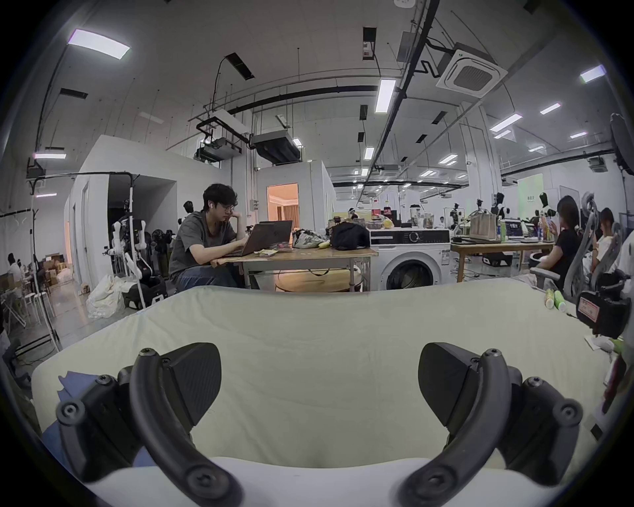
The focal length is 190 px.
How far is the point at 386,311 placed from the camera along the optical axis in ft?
2.097

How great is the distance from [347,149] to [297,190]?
10.181ft

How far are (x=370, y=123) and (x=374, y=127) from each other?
0.227 m

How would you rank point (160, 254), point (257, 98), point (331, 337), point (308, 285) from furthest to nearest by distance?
point (257, 98) > point (160, 254) > point (308, 285) > point (331, 337)

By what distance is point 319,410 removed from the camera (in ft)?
0.838

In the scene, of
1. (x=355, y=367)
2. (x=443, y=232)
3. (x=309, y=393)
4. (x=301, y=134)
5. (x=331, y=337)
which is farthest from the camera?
(x=301, y=134)

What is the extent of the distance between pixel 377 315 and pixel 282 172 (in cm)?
617.0

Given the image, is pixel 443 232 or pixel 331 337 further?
pixel 443 232

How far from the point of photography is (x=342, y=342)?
472mm

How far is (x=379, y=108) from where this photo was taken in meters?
3.107

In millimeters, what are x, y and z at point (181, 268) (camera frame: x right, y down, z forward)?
(-983, 101, 1138)

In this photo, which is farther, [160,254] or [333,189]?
[333,189]

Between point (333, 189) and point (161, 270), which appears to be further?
point (333, 189)

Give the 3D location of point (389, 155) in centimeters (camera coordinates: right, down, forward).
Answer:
(316.0, -429.8, 707.9)

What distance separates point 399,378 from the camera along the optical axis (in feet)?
1.025

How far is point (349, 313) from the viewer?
65.3cm

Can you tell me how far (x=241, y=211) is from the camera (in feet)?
18.204

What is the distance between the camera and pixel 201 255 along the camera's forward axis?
3.289 ft

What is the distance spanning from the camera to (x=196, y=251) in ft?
3.292

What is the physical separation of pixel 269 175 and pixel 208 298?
5.952 meters

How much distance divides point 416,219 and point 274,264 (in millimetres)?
1039

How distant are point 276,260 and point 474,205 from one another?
22.264 ft

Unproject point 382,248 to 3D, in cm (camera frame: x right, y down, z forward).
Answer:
(41.7, -3.8, 114.7)
